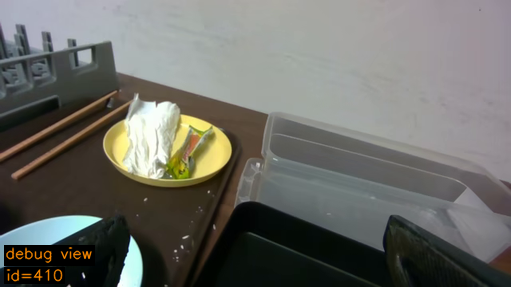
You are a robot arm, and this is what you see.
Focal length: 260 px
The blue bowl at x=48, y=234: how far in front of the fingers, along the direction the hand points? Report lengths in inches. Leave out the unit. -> 3.4
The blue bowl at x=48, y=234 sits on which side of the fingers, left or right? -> left
